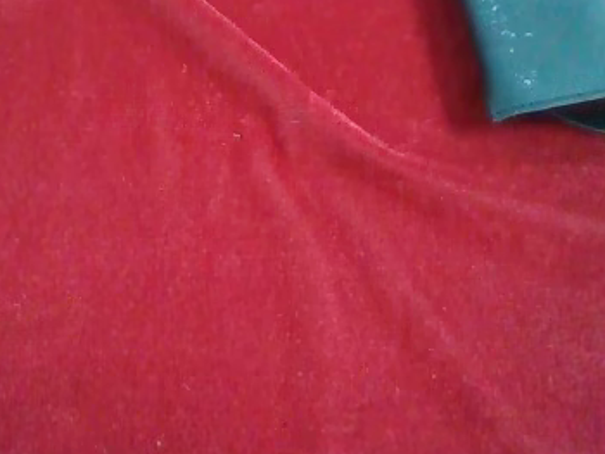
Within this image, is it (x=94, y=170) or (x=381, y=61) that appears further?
(x=381, y=61)

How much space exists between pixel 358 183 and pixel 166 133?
8.3 centimetres

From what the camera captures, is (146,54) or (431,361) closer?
(431,361)

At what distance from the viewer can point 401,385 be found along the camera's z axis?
0.40m

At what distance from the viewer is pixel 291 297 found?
40.7 cm

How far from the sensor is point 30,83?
44.0 cm

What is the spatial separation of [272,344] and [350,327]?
0.101 ft

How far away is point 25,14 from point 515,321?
0.25 meters

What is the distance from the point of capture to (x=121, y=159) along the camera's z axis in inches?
16.82

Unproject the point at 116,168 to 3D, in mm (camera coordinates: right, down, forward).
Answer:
(-76, -24, 425)

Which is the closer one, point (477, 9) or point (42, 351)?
point (42, 351)

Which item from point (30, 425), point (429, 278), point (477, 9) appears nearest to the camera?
point (30, 425)

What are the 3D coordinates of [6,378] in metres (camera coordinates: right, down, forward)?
(-0.105, 0.054, 0.374)

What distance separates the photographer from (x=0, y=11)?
45.8 cm

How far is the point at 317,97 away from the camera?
45.8cm

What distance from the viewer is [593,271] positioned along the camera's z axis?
43.3cm

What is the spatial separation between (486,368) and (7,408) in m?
0.17

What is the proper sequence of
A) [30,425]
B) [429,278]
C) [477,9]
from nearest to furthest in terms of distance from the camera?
[30,425]
[429,278]
[477,9]

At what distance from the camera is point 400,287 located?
416 millimetres

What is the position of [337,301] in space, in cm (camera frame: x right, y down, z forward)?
(1.3, 2.8, 40.9)

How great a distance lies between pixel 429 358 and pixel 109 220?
13.4cm

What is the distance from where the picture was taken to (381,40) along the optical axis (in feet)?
1.58

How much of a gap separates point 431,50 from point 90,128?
0.16m
